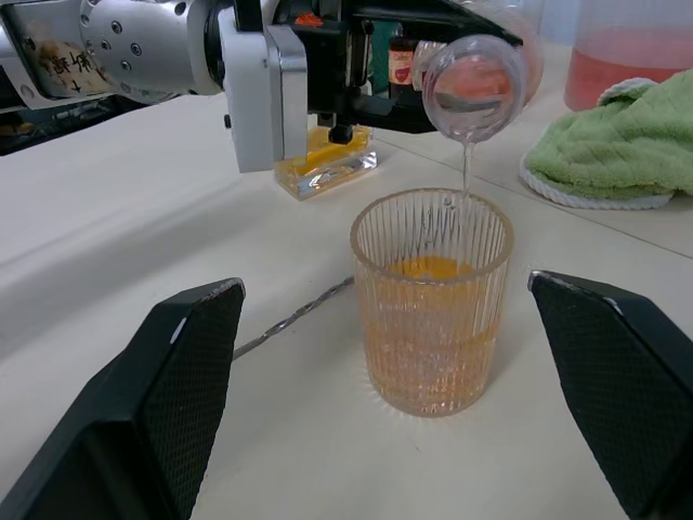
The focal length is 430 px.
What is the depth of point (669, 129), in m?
0.304
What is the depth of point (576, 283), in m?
0.087
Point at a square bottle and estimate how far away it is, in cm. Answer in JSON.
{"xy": [323, 159], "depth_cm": 38.1}
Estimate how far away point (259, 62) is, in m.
0.155
